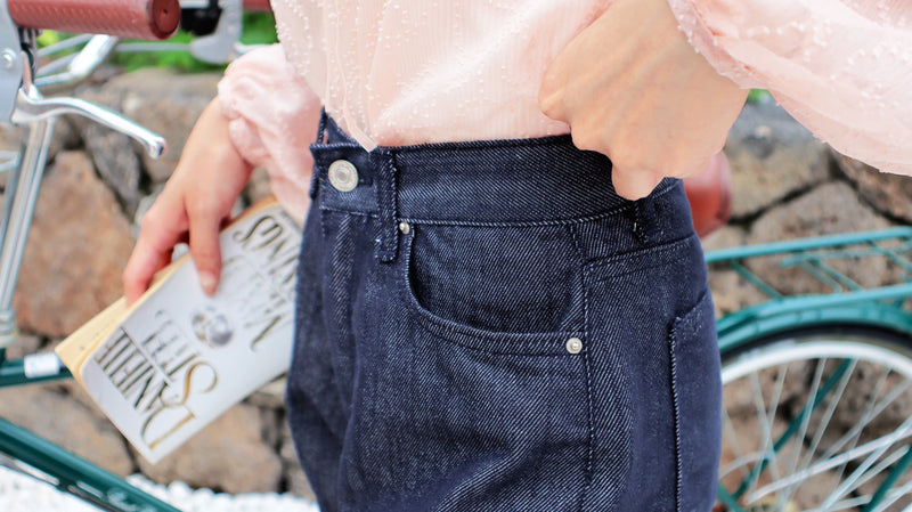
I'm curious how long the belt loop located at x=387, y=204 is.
~6.2 cm
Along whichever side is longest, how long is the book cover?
~18.2 cm
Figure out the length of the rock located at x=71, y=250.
~24.3 cm
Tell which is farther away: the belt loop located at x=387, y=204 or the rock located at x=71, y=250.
The rock
